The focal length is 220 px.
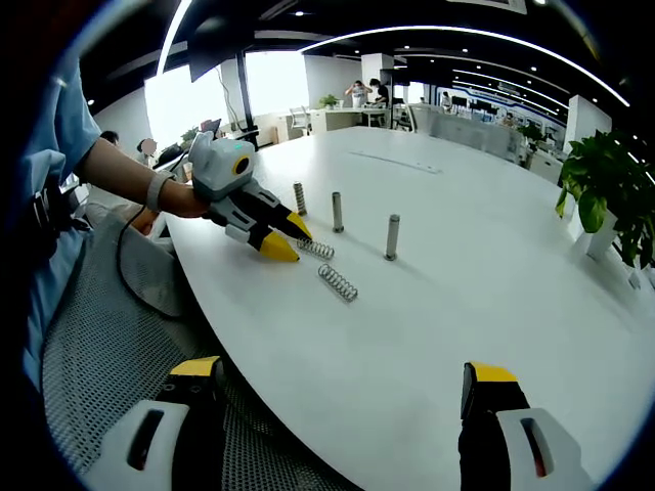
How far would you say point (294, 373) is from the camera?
0.165 metres

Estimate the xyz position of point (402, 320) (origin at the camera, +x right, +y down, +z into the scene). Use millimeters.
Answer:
(63, 57, 198)

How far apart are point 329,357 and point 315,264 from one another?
12.1cm

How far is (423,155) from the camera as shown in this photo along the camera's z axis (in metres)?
0.620

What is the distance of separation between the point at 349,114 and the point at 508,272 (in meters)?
4.172

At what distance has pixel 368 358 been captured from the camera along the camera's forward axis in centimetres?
17.3

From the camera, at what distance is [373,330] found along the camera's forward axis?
0.193 meters

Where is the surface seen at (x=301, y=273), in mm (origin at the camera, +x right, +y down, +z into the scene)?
(-43, 14, 254)

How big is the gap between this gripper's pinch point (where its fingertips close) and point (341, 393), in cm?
5.0

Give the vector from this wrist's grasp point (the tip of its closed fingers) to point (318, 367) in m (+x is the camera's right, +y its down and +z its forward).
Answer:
(-0.020, 0.028, 0.043)

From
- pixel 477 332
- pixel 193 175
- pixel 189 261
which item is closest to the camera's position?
pixel 477 332

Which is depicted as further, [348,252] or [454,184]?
[454,184]

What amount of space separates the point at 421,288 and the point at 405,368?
0.307 feet

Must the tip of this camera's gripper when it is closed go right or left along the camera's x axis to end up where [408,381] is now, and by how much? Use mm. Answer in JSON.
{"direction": "right", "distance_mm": 55}

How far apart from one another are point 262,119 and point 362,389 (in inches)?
196.32

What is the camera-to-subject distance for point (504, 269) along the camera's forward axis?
0.769 ft

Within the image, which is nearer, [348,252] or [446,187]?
[348,252]

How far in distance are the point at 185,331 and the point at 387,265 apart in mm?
258

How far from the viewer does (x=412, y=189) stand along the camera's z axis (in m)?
0.411

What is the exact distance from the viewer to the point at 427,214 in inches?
13.33

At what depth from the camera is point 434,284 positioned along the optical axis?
0.748 feet

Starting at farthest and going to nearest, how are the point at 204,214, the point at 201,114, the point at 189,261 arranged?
the point at 201,114 > the point at 189,261 > the point at 204,214

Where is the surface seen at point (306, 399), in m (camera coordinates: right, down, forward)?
(-0.025, 0.110, 0.148)

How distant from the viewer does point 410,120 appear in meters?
1.738

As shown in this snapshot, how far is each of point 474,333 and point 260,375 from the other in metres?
0.205

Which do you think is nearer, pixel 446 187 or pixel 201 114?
pixel 446 187

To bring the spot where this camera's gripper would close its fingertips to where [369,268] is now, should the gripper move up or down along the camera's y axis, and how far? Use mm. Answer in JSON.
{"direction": "up", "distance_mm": 54}
